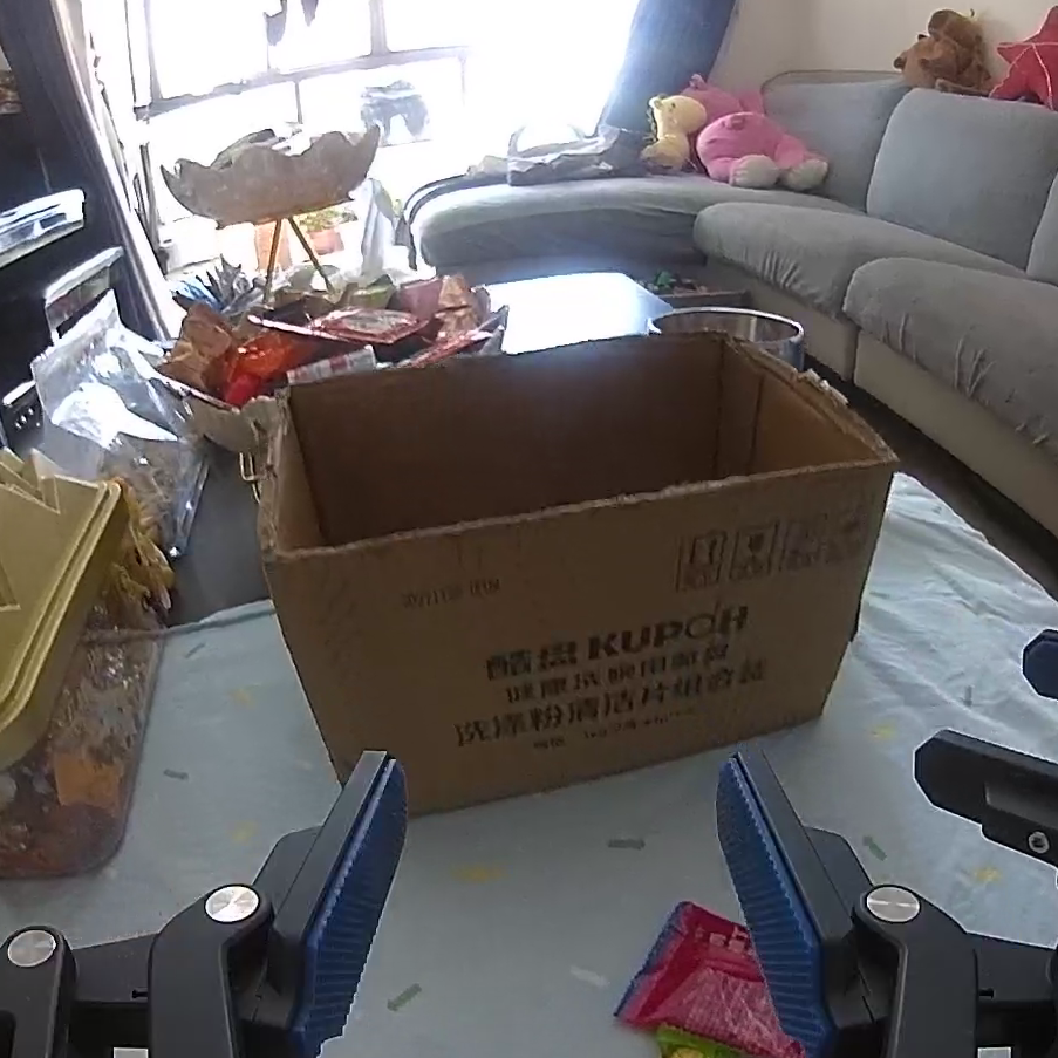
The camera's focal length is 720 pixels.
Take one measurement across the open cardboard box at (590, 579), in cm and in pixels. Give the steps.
Physical size: about 20.6 cm
Edge pixels: (552, 349), (622, 773)
Apparent size = sqrt((622 - 552)^2 + (773 - 349)^2) = 430 px
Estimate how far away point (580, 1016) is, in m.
0.23
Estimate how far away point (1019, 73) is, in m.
1.26
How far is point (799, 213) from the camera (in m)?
1.55
